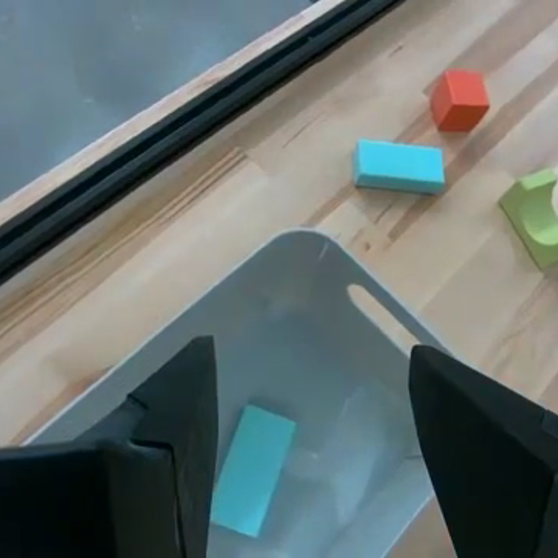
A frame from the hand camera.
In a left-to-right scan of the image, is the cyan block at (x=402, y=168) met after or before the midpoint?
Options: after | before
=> after
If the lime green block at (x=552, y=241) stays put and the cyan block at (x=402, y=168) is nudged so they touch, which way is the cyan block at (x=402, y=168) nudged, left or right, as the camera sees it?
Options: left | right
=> right
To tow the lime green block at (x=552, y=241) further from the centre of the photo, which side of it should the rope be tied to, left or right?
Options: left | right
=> right
